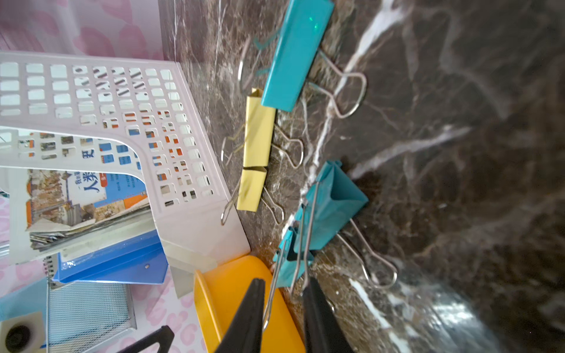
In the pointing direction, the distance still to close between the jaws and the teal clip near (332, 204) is 0.015 m.
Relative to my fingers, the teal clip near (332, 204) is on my right.
